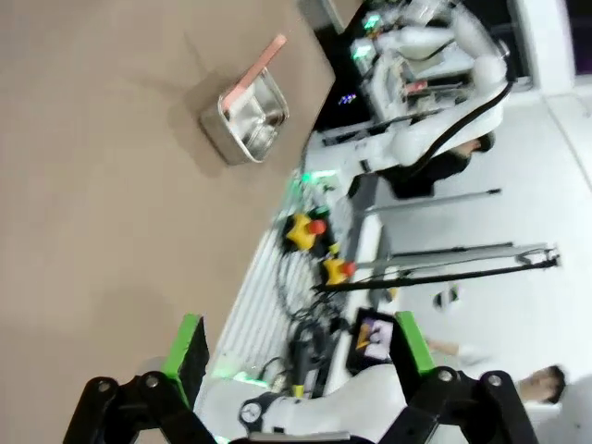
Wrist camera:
Operator: Less than 900 mm between the lens and the spot at pixel (202, 97)? True or false?
Robot: True.
Operator: Which one is more in the foreground, the spot at pixel (397, 66) or the spot at pixel (331, 286)?
Robot: The spot at pixel (331, 286).
Operator: Need depth of the spot at pixel (330, 278) from the camera. Report lengths in mm.
Robot: 1040 mm.
Operator: What's the range from the camera to the spot at pixel (232, 356) (mm)?
Robot: 684 mm.
Operator: Along the viewing direction, how far away is the spot at pixel (259, 12) (mm)?
Robot: 695 mm.
Operator: Estimate the real-world distance between the spot at pixel (232, 356) and the spot at pixel (275, 104). Report lengths in mm.
Robot: 531 mm.
Operator: What's the depth to the spot at pixel (275, 104) (mm)?
Robot: 621 mm.
